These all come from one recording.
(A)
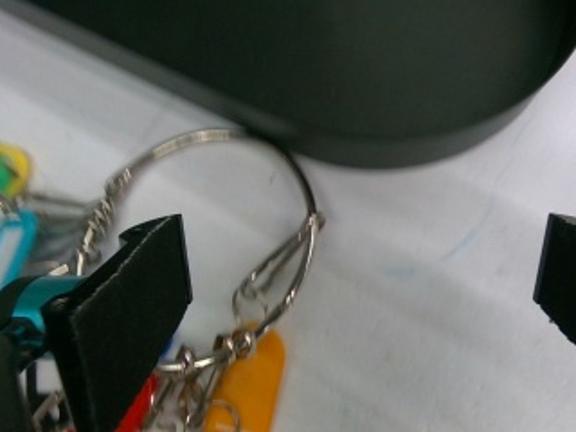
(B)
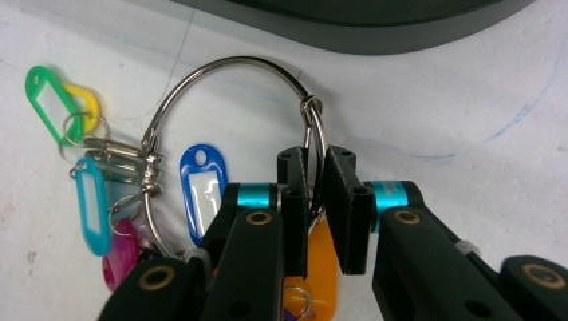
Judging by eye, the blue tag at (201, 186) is thirteen centimetres from the camera.
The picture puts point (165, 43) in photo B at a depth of thirteen centimetres.
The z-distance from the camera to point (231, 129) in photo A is sixteen centimetres.
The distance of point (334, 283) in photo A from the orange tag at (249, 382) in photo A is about four centimetres.
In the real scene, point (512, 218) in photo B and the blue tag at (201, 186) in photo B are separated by twelve centimetres, point to point.
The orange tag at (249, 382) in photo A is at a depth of thirteen centimetres.
